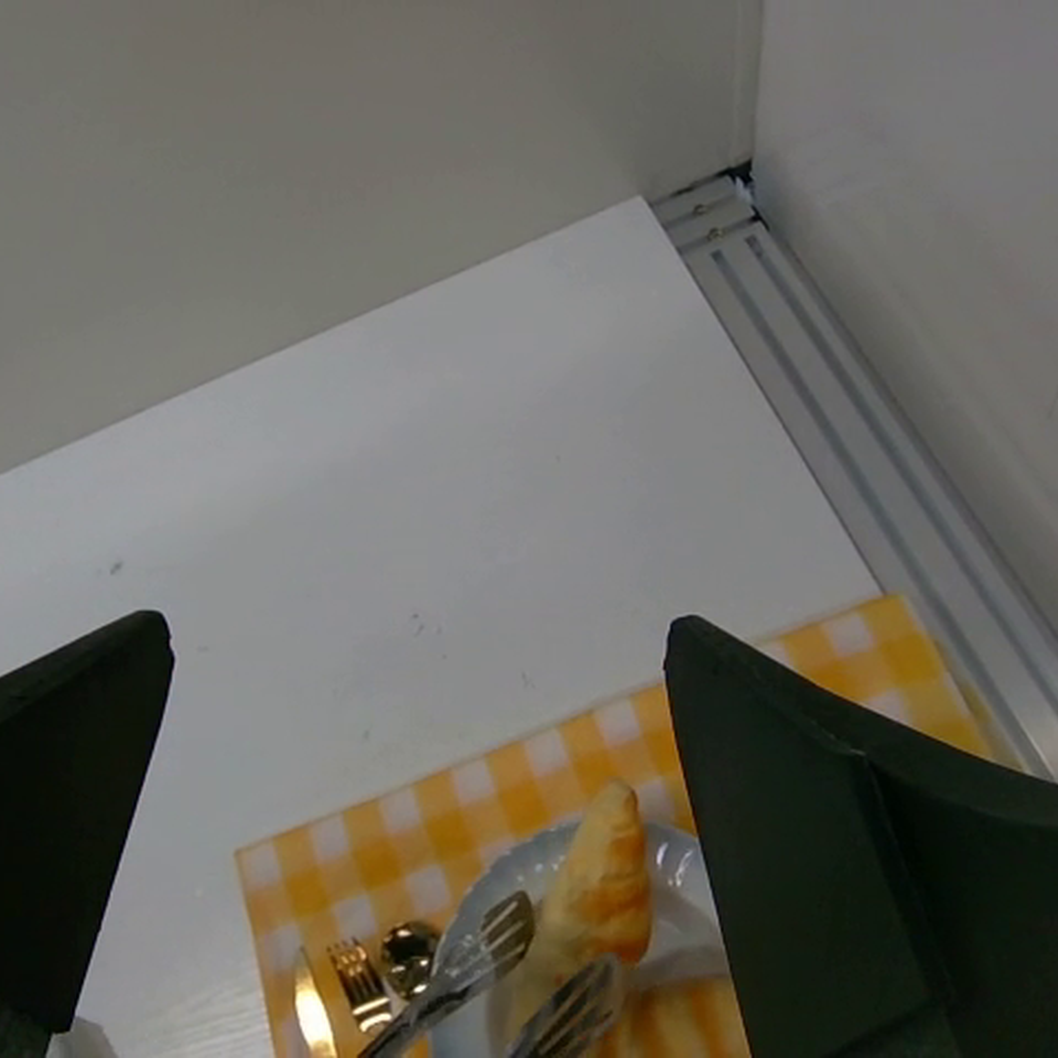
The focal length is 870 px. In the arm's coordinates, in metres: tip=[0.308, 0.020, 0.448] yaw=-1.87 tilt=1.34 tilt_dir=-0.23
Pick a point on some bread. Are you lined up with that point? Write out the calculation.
Bread: pixel (607, 876)
Going straight down, the gripper lands at: (615, 832)
Gap right in the image ≈ -0.006 m
Gap up in the image ≈ -0.019 m
Image right, in the arm's axes = (cos(yaw), sin(yaw)) = (cos(-1.87), sin(-1.87)) = (-0.295, -0.956)
Image up, in the arm's axes = (-sin(yaw), cos(yaw)) = (0.956, -0.295)
Move = gap right * image right + gap up * image up = -0.006 * (-0.295, -0.956) + (-0.019) * (0.956, -0.295) = (-0.016, 0.011) m
Target = tip + move = (0.308, 0.020) + (-0.016, 0.011) = (0.292, 0.031) m
Distance to move = sqrt((-0.016)^2 + 0.011^2) = 0.019 m
Lined up (within 0.02 m)? 0.019 < 0.02, so yes
